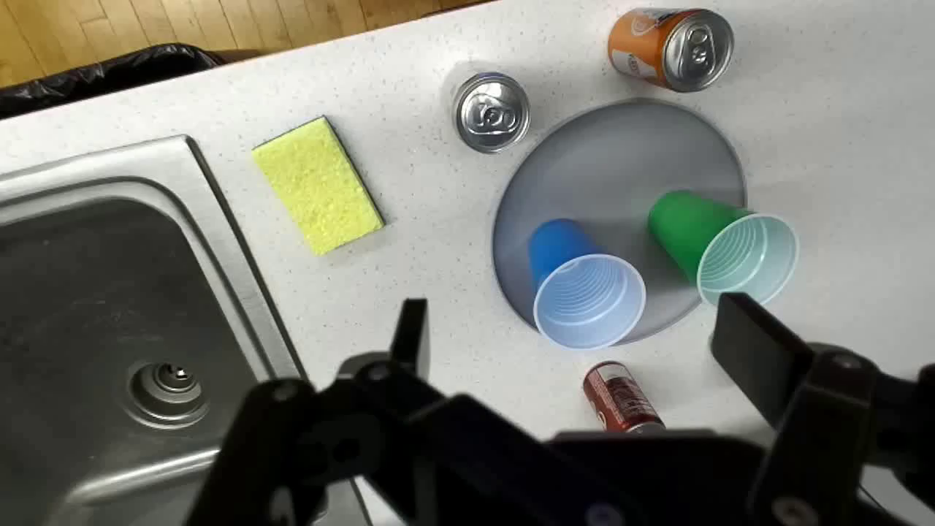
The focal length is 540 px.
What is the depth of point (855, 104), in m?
0.522
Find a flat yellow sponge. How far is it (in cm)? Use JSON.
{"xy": [319, 187], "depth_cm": 46.7}
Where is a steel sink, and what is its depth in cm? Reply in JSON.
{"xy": [147, 162], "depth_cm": 45.5}
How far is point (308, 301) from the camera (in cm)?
53.4
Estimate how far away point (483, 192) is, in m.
0.510
